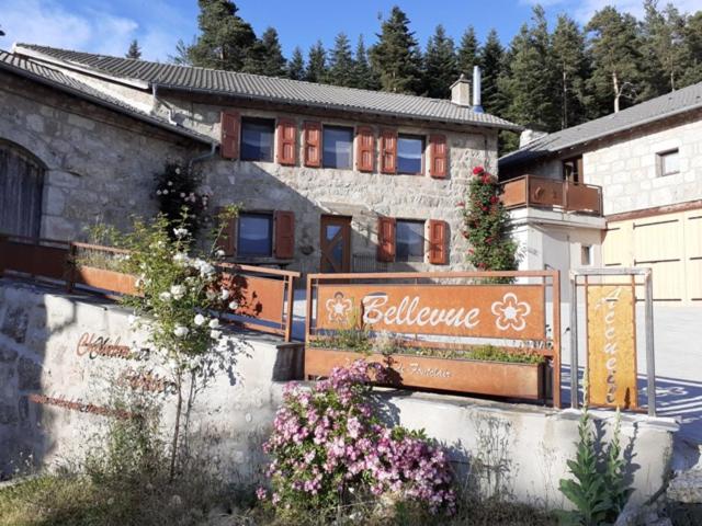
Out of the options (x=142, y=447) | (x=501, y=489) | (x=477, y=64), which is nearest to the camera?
(x=501, y=489)

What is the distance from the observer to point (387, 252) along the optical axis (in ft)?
47.1

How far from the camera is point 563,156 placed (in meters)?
17.0

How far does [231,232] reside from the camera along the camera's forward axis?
43.6ft

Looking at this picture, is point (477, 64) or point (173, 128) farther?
point (477, 64)

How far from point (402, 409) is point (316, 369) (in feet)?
3.03

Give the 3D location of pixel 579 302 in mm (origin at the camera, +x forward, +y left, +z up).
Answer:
(11562, -4818, -844)

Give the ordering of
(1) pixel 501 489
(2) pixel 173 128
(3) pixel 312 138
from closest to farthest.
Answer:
(1) pixel 501 489 → (2) pixel 173 128 → (3) pixel 312 138

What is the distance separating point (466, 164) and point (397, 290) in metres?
11.6

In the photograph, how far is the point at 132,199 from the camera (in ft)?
37.7

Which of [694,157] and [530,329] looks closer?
[530,329]

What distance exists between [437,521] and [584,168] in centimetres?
1518

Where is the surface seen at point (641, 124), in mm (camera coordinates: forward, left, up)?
(14180, -7496, 3585)

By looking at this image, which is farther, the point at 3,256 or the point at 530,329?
the point at 3,256

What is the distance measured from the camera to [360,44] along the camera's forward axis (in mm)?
41438

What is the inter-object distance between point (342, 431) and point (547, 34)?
1480 inches

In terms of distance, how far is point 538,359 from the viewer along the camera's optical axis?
12.3 ft

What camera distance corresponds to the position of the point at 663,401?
459 cm

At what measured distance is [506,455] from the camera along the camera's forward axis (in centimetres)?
351

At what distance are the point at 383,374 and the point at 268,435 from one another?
1086 millimetres

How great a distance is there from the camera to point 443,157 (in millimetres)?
14852

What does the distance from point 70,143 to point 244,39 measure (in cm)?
2264

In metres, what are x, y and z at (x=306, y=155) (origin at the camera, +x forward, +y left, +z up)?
(14.00, 1.13, 2.76)
